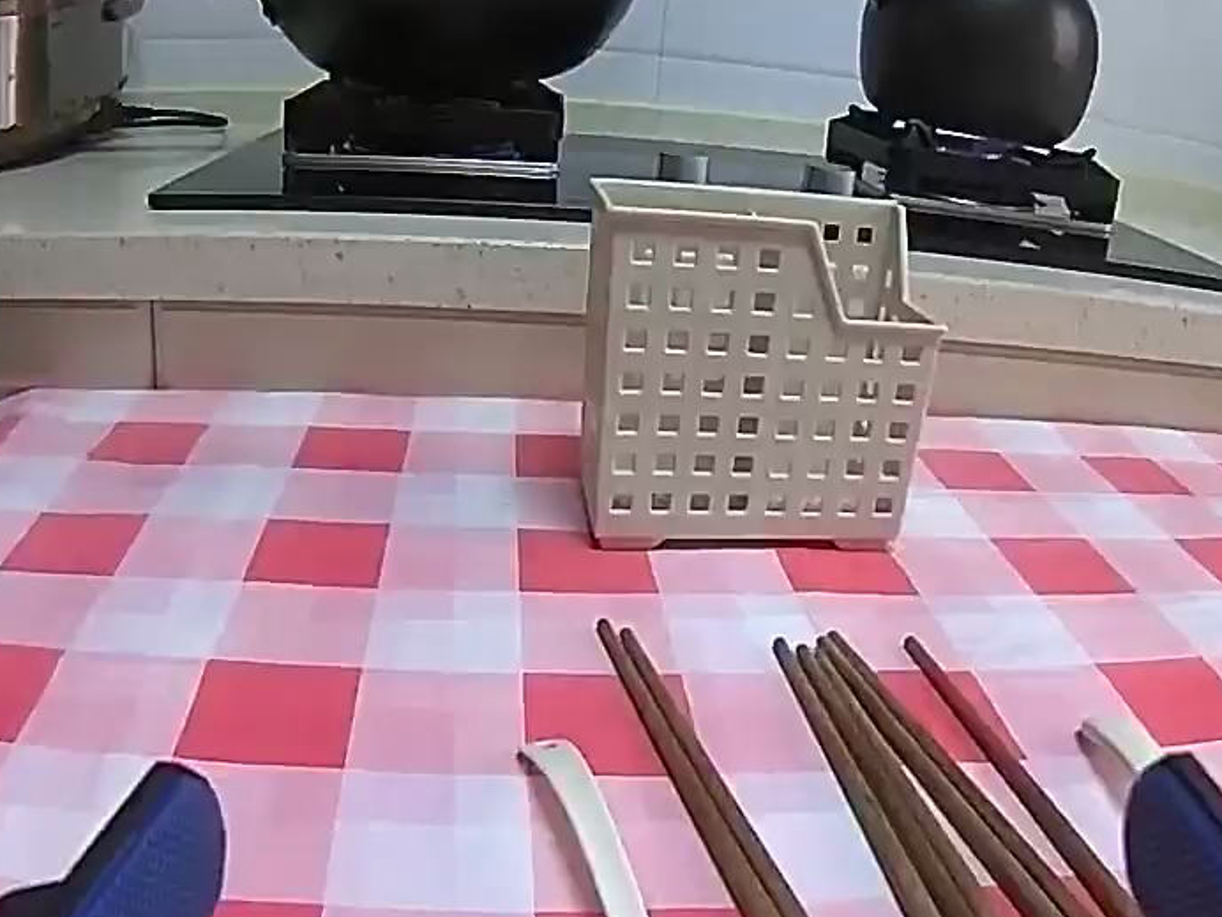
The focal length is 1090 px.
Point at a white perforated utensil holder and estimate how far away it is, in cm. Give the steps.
Pixel: (753, 384)
Edge pixels: (585, 362), (933, 377)
Apparent size = √((933 − 585)² + (377 − 362)²) = 348 px
Real size ≈ 14.8 cm
Depth = focal length × real size / apparent size = 1090 × 14.8 / 348 = 46.4 cm
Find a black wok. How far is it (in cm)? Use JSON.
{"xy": [444, 13], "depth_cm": 71.3}
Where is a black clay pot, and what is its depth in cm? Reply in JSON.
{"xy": [973, 13], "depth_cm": 79.3}
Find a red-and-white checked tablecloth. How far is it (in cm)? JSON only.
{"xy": [258, 719], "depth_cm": 32.9}
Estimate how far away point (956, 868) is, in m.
0.292
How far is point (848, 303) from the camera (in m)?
0.519
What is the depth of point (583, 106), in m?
1.117
